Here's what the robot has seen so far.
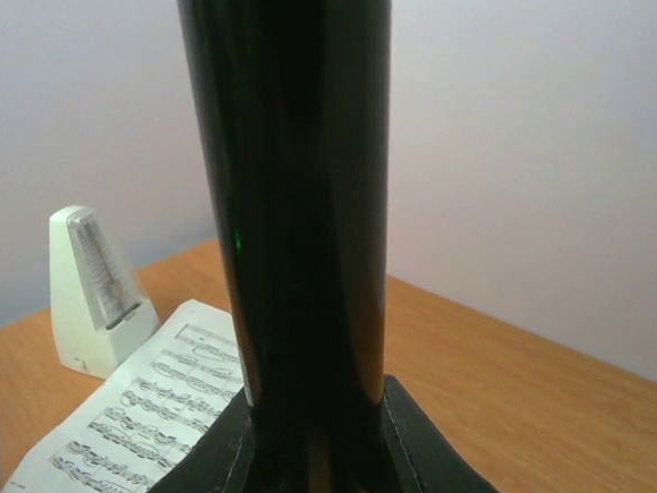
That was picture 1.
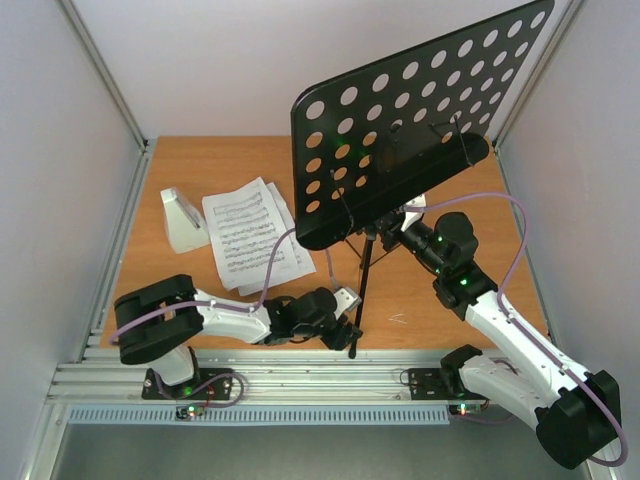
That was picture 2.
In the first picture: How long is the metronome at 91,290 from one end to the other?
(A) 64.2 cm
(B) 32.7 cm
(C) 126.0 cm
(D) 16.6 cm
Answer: (D)
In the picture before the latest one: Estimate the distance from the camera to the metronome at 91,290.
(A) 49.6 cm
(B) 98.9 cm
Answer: (A)
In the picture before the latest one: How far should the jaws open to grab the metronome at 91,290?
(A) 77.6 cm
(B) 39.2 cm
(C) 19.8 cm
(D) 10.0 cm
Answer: (D)
